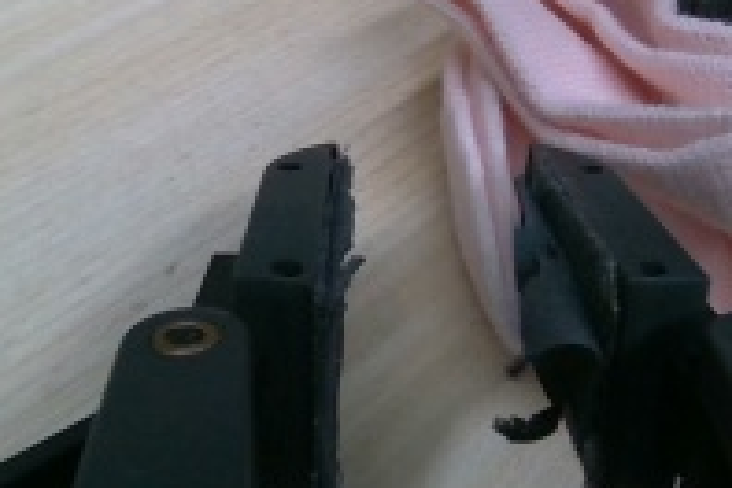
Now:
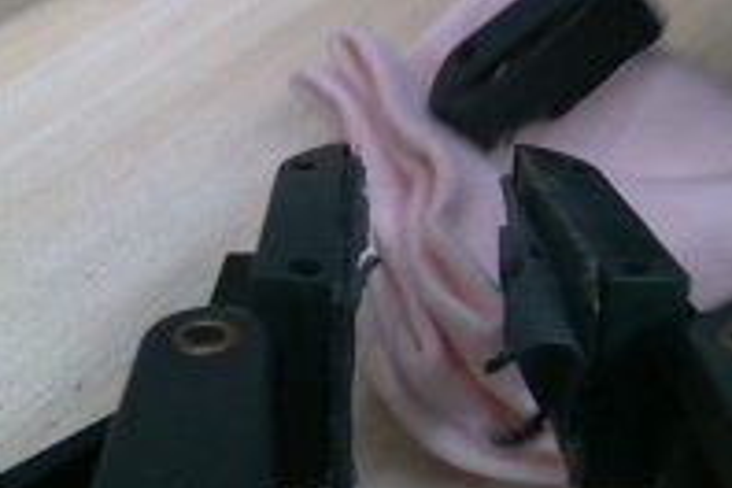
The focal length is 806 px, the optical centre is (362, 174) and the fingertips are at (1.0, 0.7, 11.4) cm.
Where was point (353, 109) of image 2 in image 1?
[469, 25]
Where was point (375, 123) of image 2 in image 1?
[490, 48]
